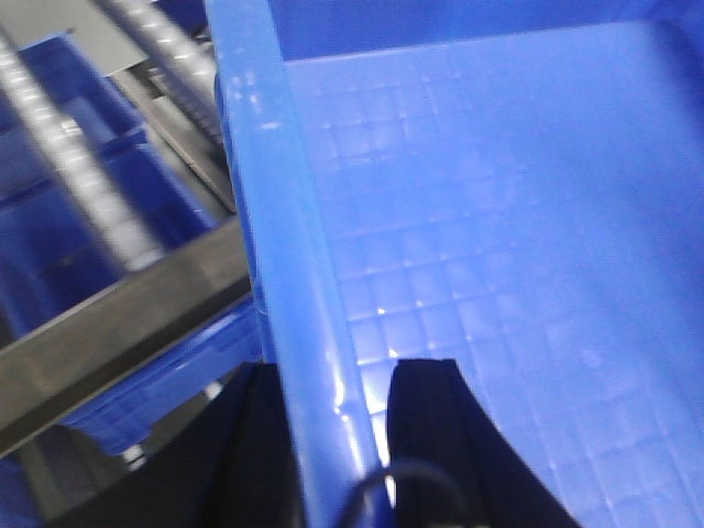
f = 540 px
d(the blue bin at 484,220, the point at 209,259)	21.9 centimetres
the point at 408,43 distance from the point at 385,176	9.5 centimetres
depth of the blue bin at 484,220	30.1 centimetres
